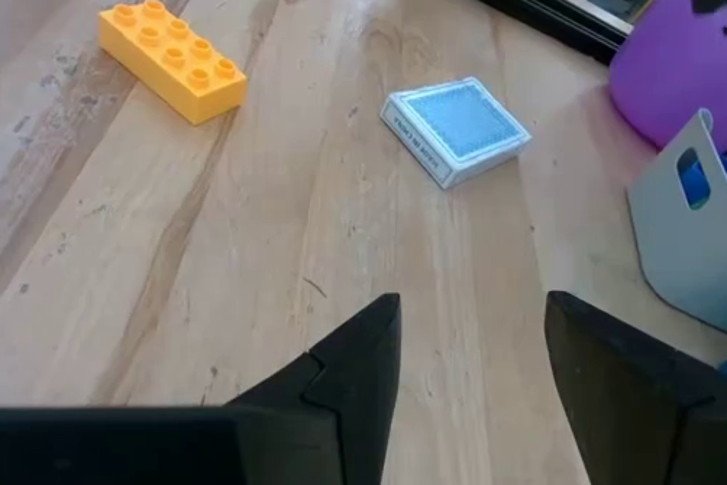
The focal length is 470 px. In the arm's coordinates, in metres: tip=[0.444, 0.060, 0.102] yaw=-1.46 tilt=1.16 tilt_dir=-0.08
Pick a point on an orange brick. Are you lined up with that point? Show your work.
Orange brick: pixel (149, 39)
Going straight down, the gripper lands at: (346, 446)
Error right in the picture ≈ -0.127 m
Error up in the picture ≈ 0.152 m
Picture right, in the arm's axes = (cos(yaw), sin(yaw)) = (cos(-1.46), sin(-1.46)) = (0.111, -0.994)
Picture up, in the arm's axes = (-sin(yaw), cos(yaw)) = (0.994, 0.111)
Move = error right × picture right + error up × picture up = -0.127 × (0.111, -0.994) + 0.152 × (0.994, 0.111) = (0.137, 0.143) m
Goal = tip + move = (0.444, 0.060) + (0.137, 0.143) = (0.581, 0.203) m
Distance to move = √(0.137² + 0.143²) = 0.198 m
Lined up (within 0.02 m)? 0.198 ≥ 0.02, so no
